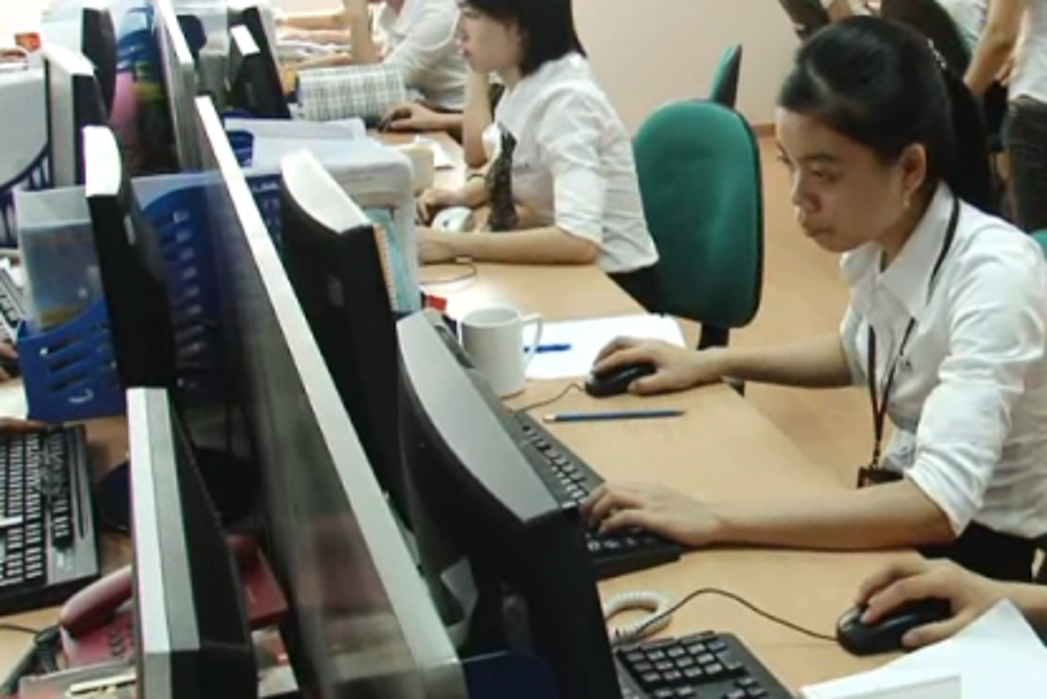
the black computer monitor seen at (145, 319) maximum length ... 0.5 metres
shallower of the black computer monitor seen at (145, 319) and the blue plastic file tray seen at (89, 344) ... the black computer monitor
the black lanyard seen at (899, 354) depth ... 2.4 metres
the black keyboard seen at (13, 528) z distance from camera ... 2.3 metres
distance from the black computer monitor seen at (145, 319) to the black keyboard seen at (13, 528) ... 0.3 metres
